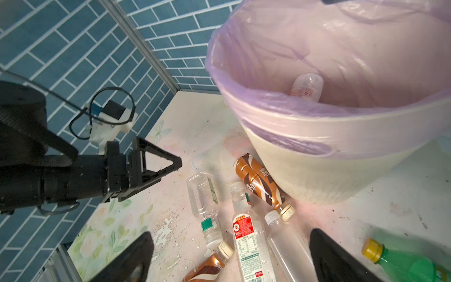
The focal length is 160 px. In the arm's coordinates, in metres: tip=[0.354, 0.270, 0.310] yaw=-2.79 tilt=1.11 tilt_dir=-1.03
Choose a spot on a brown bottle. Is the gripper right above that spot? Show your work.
Brown bottle: pixel (205, 273)
Where the gripper would land: (279, 257)
Error right in the picture ~ -0.147 m
Error up in the picture ~ -0.024 m
Picture right, in the arm's axes = (cos(yaw), sin(yaw)) = (cos(-2.79), sin(-2.79)) = (-0.939, -0.344)
Picture up, in the arm's axes = (-sin(yaw), cos(yaw)) = (0.344, -0.939)
Move = error right * picture right + error up * picture up = -0.147 * (-0.939, -0.344) + (-0.024) * (0.344, -0.939) = (0.130, 0.073) m
New position = tip + move = (0.354, 0.270) + (0.130, 0.073) = (0.484, 0.343) m
Distance to move = sqrt(0.130**2 + 0.073**2) = 0.149 m
Lined up (within 0.02 m)? 0.149 >= 0.02, so no
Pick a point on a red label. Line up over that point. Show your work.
Red label: pixel (243, 228)
Where the gripper would land: (279, 257)
Error right in the picture ~ -0.058 m
Error up in the picture ~ 0.045 m
Picture right, in the arm's axes = (cos(yaw), sin(yaw)) = (cos(-2.79), sin(-2.79)) = (-0.939, -0.344)
Picture up, in the arm's axes = (-sin(yaw), cos(yaw)) = (0.344, -0.939)
Move = error right * picture right + error up * picture up = -0.058 * (-0.939, -0.344) + 0.045 * (0.344, -0.939) = (0.070, -0.022) m
New position = tip + move = (0.354, 0.270) + (0.070, -0.022) = (0.424, 0.248) m
Distance to move = sqrt(0.070**2 + (-0.022)**2) = 0.073 m
Already lined up (within 0.02 m)? 0.073 >= 0.02, so no
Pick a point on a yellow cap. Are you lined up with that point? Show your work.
Yellow cap: pixel (373, 248)
Where the gripper would land: (279, 257)
Error right in the picture ~ 0.149 m
Error up in the picture ~ 0.006 m
Picture right, in the arm's axes = (cos(yaw), sin(yaw)) = (cos(-2.79), sin(-2.79)) = (-0.939, -0.344)
Picture up, in the arm's axes = (-sin(yaw), cos(yaw)) = (0.344, -0.939)
Move = error right * picture right + error up * picture up = 0.149 * (-0.939, -0.344) + 0.006 * (0.344, -0.939) = (-0.138, -0.057) m
New position = tip + move = (0.354, 0.270) + (-0.138, -0.057) = (0.216, 0.213) m
Distance to move = sqrt((-0.138)**2 + (-0.057)**2) = 0.149 m
Lined up (within 0.02 m)? 0.149 >= 0.02, so no
